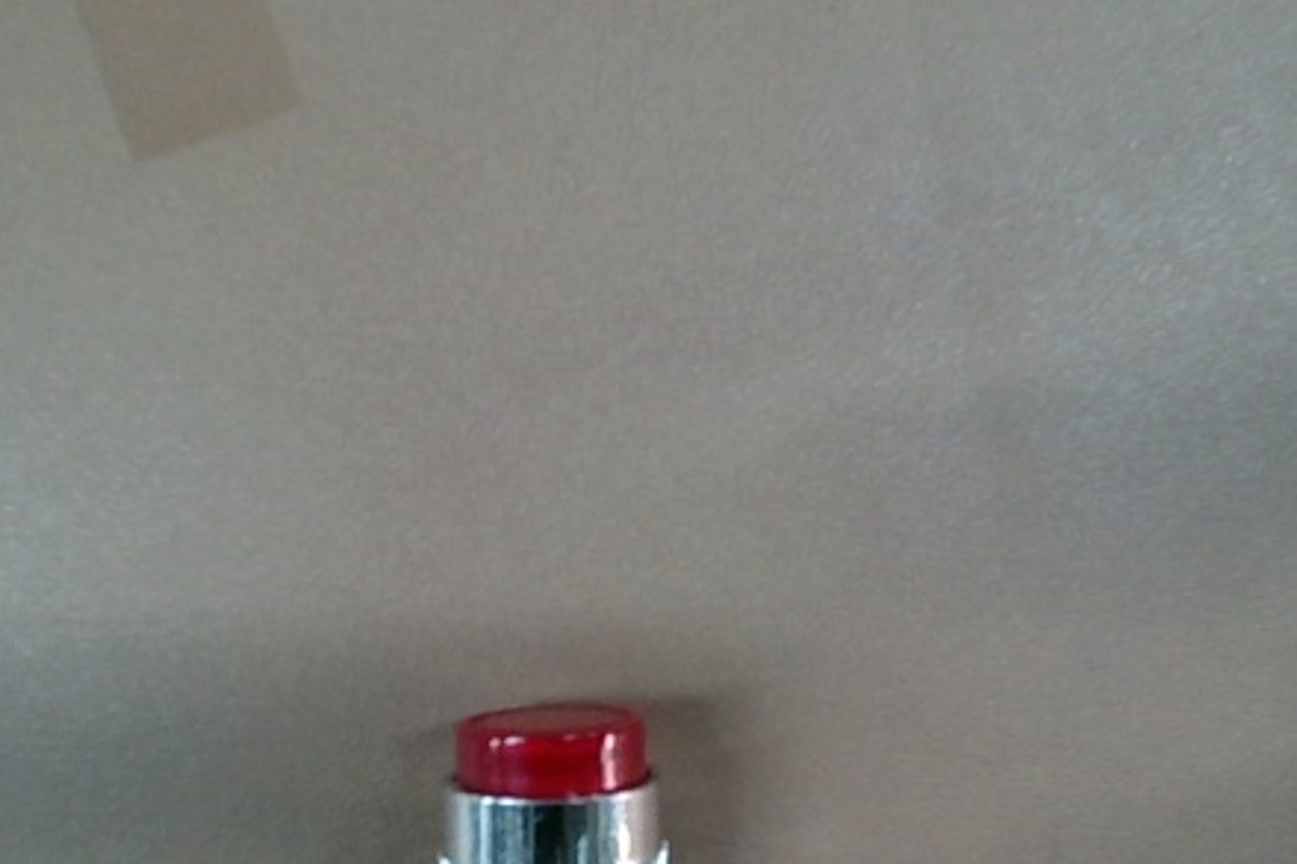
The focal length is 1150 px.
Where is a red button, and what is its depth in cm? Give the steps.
Pixel: (561, 747)
Edge pixels: (458, 751), (644, 751)
Span in the image = 644 - 458 = 186 px
Actual span ~ 2.3 cm
Depth = focal length * actual span / span in the image = 1150 * 2.3 / 186 = 14.2 cm
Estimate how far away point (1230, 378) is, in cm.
14.8
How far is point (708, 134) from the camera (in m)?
0.15
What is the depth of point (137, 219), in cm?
14.6
